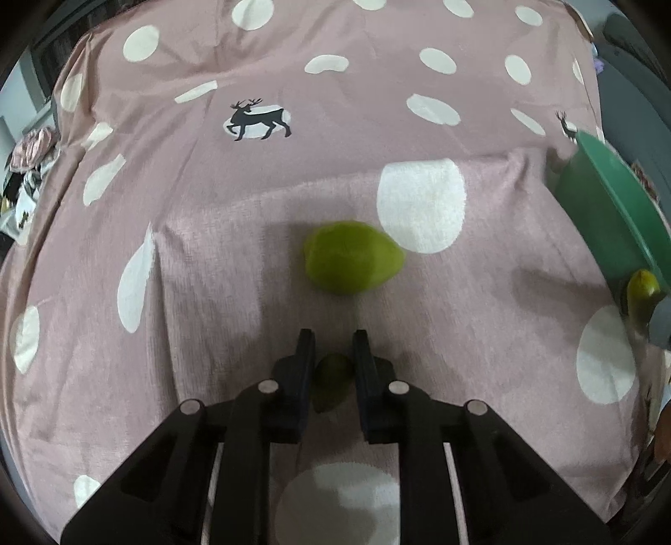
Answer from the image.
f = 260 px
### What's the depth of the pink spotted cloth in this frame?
5.0in

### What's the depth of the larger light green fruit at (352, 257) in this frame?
4.5in

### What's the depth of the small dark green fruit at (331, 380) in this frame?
4.5in

